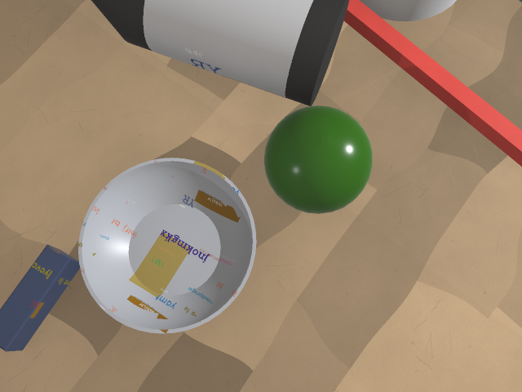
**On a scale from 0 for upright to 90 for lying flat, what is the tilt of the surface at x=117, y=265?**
48°

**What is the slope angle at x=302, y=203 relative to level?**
78°

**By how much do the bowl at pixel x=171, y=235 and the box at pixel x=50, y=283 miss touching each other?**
0.009 m

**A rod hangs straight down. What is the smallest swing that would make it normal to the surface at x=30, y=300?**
0°

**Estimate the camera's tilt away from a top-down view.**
16°

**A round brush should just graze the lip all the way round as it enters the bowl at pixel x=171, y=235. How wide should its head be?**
0.086 m

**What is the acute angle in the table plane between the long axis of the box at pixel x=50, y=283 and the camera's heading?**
30°

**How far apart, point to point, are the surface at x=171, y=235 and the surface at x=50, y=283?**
0.065 m

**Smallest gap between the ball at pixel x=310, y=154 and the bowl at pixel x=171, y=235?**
0.015 m

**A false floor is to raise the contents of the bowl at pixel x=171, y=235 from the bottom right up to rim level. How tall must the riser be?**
0.021 m

